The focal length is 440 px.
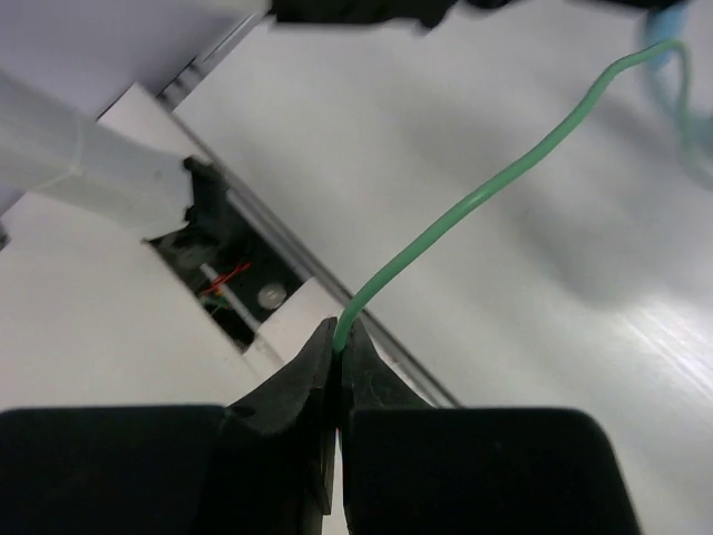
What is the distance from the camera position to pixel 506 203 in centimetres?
46.5

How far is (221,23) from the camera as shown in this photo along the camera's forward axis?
1.967 feet

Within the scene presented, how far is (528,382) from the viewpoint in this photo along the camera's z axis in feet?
1.391

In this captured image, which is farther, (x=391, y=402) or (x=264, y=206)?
(x=264, y=206)

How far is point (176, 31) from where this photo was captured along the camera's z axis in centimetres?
58.1

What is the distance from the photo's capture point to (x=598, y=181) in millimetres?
448

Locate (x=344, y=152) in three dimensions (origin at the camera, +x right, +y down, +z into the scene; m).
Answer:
(-0.017, -0.140, 0.521)

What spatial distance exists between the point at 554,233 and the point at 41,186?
1.441ft

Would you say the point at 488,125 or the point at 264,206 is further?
the point at 264,206

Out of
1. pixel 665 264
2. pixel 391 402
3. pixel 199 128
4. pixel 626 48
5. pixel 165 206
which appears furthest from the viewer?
pixel 199 128

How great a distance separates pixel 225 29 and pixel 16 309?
1.563 feet

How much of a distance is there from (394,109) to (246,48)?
9.11 inches

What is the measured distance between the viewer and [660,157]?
0.439 meters

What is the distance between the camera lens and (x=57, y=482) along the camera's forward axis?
3.0 centimetres

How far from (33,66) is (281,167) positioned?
1.011ft

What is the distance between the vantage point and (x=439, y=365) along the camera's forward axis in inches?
17.57

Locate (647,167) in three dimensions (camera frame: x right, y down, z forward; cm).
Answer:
(29.2, -10.4, 44.0)

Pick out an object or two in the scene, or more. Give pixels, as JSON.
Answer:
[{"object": "green cable", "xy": [479, 201]}]
